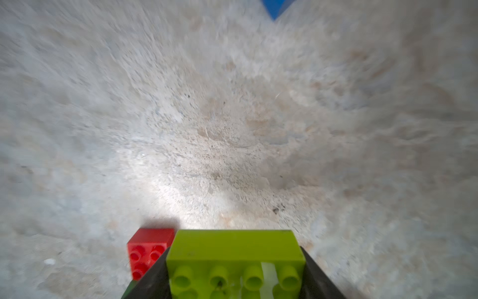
Prompt: The green brick seen at column 221, row 264 sideways from the fingers: how far? Reply in plain English.
Response: Approximately 0.2 in to the left.

